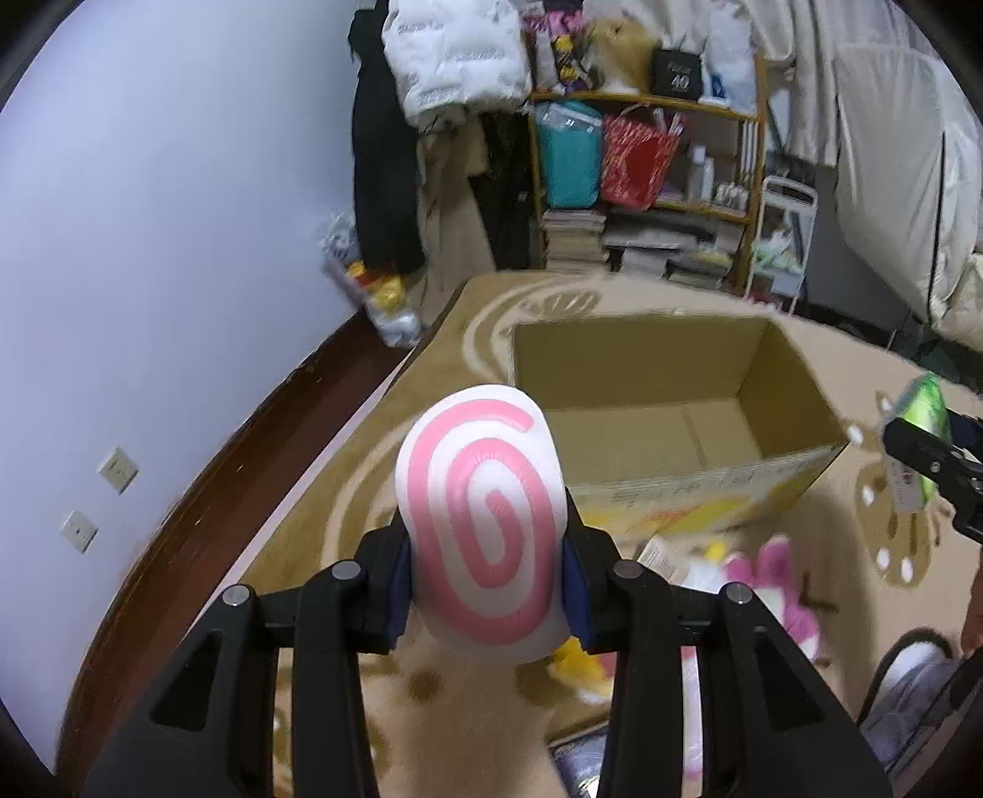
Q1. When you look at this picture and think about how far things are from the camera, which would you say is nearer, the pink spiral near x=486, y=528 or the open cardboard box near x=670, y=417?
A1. The pink spiral is the nearer one.

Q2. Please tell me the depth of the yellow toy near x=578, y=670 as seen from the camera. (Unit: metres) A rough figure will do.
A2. Depth: 0.17 m.

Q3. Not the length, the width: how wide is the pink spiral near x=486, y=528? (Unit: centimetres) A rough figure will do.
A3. 4 cm wide.

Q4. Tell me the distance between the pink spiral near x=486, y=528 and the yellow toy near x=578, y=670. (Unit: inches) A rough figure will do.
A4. That's roughly 6 in.

